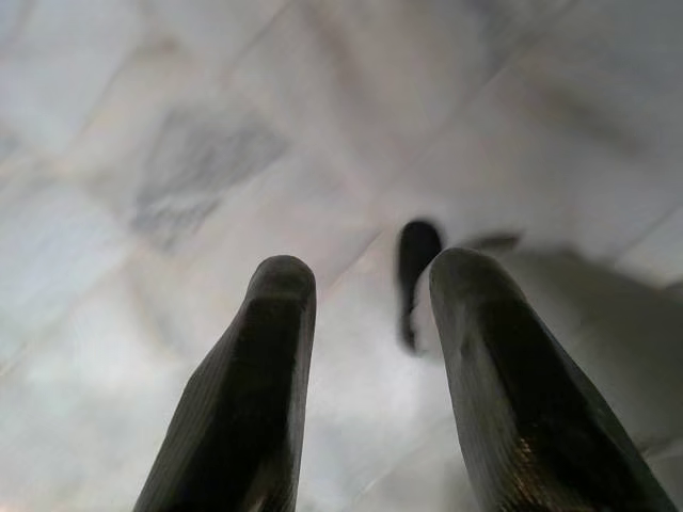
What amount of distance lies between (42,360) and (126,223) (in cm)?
24.4

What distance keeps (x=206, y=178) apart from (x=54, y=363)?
1.179 feet

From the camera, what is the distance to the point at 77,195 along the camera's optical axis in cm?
62.7

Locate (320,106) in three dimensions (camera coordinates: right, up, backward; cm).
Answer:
(-3.5, 21.4, -62.5)

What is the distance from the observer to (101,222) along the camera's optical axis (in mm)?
631

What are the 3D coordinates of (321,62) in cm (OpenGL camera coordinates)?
(-3.3, 27.5, -62.2)

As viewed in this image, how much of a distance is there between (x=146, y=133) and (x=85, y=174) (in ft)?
0.349

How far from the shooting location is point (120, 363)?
650 millimetres

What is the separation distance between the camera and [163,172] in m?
0.628

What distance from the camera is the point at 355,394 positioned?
658mm

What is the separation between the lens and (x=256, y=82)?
0.621 metres

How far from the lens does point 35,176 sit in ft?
2.046

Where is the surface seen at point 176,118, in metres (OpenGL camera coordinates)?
(-0.241, 0.195, -0.622)

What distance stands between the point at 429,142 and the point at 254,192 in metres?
0.265

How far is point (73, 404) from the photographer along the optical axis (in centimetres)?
65.5

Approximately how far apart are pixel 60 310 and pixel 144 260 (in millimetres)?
147

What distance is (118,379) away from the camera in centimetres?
65.2

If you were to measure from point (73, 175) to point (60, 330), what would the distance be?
0.229 metres
